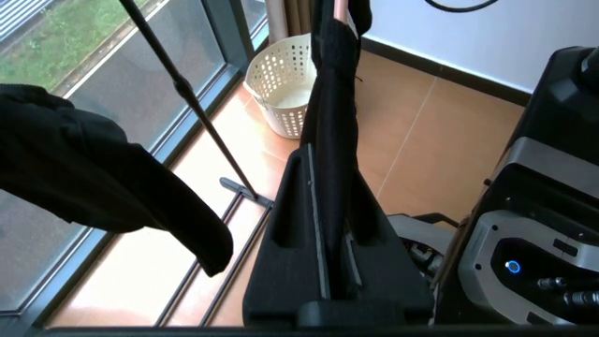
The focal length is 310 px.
how far away is the point at (206, 52) from the camera in this shot
Report lengths in metres. Number only. 1.46
Say whether the point at (487, 56) is located less than 0.77m from the camera that shot this. True or false? False.
From the camera's viewpoint, is the point at (202, 76) closer in than the point at (419, 224)? True or false? False.
